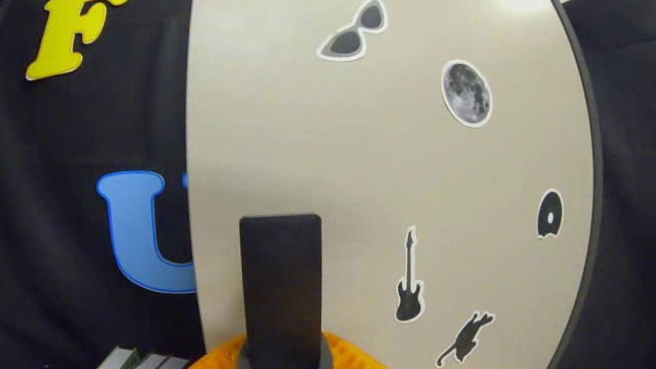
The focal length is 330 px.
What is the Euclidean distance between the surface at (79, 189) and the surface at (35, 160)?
0.156 m.
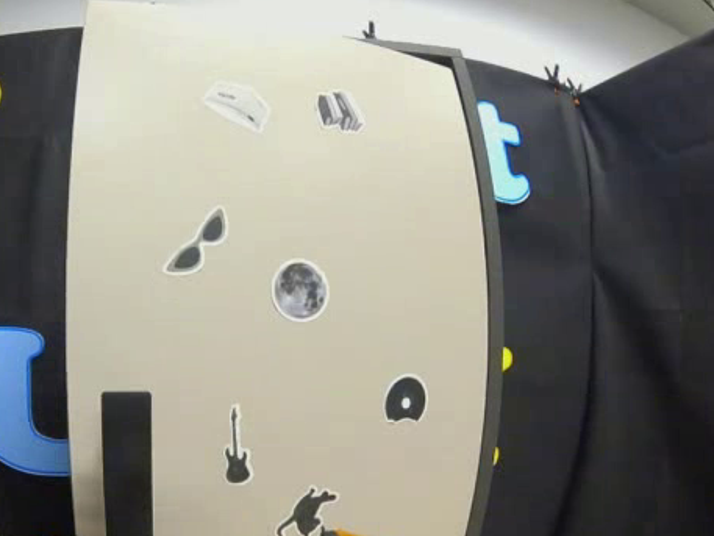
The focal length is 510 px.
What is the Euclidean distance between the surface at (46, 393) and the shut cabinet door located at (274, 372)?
0.633 m.
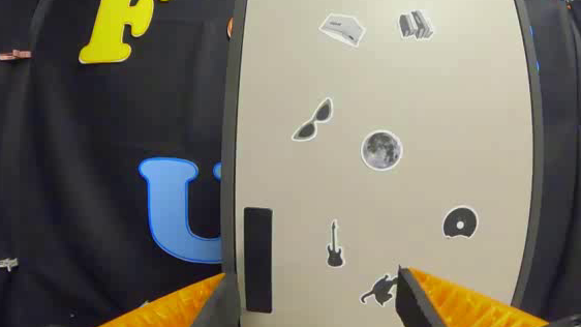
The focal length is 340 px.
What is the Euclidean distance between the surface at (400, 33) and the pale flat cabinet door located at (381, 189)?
0.208 m.
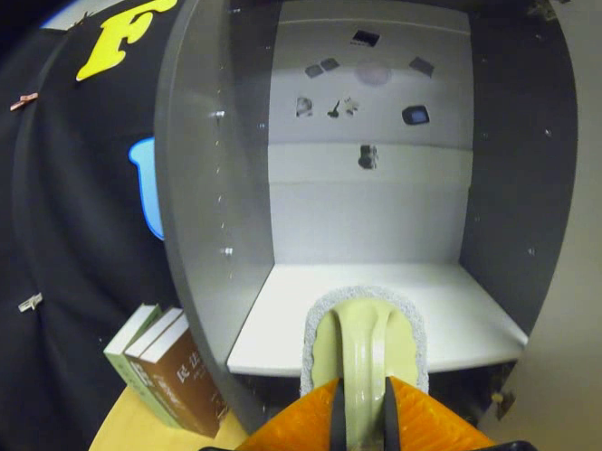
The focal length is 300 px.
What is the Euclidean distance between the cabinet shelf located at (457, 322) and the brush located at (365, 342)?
0.238 m.
